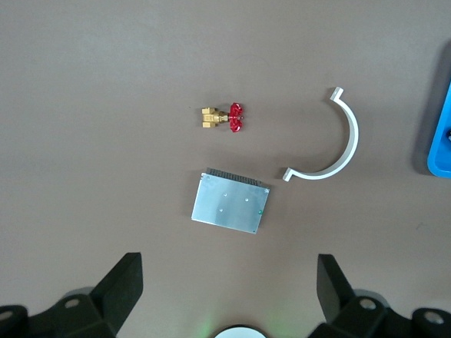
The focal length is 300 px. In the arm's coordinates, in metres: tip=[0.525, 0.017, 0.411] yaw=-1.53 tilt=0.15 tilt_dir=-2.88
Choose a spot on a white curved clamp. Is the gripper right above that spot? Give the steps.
White curved clamp: pixel (343, 160)
Where the gripper would land: (235, 140)
Offset right in the image ~ 0.205 m
Offset up in the image ~ -0.041 m
Image right, in the arm's axes = (cos(yaw), sin(yaw)) = (cos(-1.53), sin(-1.53)) = (0.041, -0.999)
Image up, in the arm's axes = (-sin(yaw), cos(yaw)) = (0.999, 0.041)
Move = offset right * image right + offset up * image up = 0.205 * (0.041, -0.999) + (-0.041) * (0.999, 0.041) = (-0.033, -0.206) m
New position = tip + move = (0.525, 0.017) + (-0.033, -0.206) = (0.492, -0.189) m
Length of the move = sqrt((-0.033)**2 + (-0.206)**2) = 0.209 m
Lined up (within 0.02 m)? 0.209 >= 0.02, so no
